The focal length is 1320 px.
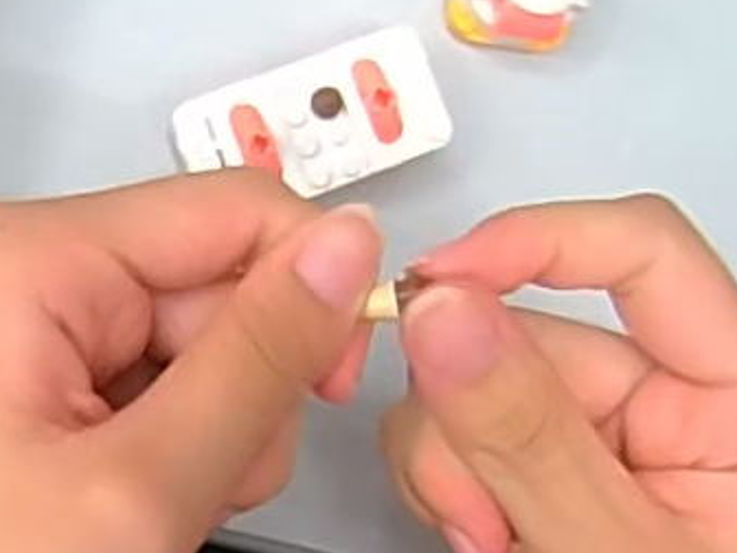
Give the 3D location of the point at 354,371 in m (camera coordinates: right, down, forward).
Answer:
(-0.003, 0.016, 0.227)

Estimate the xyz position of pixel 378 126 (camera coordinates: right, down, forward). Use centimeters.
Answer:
(0.2, -3.6, 31.8)

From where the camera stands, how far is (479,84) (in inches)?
13.66

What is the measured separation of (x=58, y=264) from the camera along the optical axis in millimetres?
203

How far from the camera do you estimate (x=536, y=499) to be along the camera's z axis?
0.227 metres

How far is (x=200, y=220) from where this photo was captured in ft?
0.707

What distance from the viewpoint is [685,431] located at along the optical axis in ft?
0.775

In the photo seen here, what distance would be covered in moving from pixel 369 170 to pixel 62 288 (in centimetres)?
13.0

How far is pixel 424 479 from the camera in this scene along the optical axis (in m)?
0.238

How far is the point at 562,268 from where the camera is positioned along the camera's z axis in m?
0.230

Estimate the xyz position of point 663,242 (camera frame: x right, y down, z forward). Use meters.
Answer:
(0.050, -0.006, 0.233)

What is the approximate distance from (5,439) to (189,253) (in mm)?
42

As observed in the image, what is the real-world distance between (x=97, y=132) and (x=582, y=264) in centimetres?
14.8

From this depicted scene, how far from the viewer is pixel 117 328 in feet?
0.695

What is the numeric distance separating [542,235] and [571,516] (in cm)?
4.7

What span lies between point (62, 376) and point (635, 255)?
9.9 centimetres

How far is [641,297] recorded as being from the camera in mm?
233
